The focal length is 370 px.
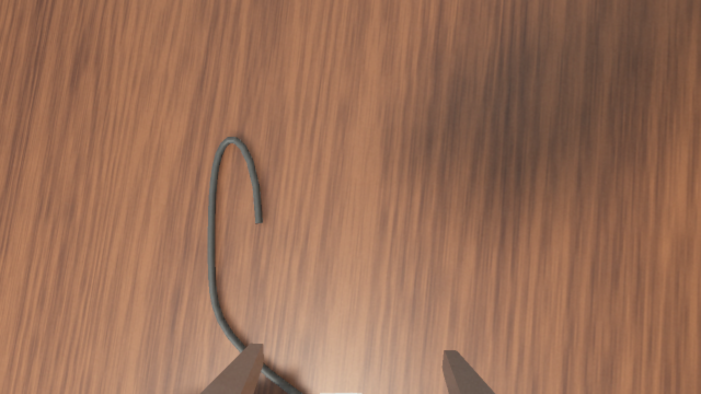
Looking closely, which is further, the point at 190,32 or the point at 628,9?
the point at 190,32

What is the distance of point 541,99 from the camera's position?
20.6 centimetres

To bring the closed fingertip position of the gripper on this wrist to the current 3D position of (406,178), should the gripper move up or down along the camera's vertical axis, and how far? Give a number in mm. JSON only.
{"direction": "up", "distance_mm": 65}

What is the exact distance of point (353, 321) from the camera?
215mm

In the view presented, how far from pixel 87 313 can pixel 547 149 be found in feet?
1.016

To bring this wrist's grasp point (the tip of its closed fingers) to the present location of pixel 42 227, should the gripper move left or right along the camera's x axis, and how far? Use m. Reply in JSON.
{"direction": "left", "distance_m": 0.224}

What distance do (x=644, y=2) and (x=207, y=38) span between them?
263 mm

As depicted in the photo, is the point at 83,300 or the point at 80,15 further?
the point at 80,15

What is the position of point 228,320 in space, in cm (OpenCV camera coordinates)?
(-7.6, 7.7, 23.1)

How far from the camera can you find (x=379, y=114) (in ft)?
0.738

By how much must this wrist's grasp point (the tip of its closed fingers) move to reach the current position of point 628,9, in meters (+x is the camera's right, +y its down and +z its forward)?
(0.150, -0.157, 0.074)

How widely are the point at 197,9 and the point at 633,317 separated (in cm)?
32.3

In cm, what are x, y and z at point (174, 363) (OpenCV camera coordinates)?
(-11.2, 10.6, 23.6)

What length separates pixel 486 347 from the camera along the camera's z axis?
0.199 m

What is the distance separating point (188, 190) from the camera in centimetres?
24.7

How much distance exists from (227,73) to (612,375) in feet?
0.926

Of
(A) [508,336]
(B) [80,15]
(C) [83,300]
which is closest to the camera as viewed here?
(A) [508,336]

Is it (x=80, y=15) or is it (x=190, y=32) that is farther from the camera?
(x=80, y=15)

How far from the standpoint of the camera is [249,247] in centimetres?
23.3

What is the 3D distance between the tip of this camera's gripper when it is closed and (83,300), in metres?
0.224

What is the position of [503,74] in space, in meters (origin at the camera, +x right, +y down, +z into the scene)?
(0.087, -0.070, 0.212)

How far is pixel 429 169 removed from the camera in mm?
215

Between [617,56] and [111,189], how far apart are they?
32.5 cm

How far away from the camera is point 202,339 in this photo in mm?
233

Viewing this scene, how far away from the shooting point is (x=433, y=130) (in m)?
0.217

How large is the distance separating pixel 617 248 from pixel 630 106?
76 mm

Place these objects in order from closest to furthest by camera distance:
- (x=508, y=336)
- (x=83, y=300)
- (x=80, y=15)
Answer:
(x=508, y=336), (x=83, y=300), (x=80, y=15)
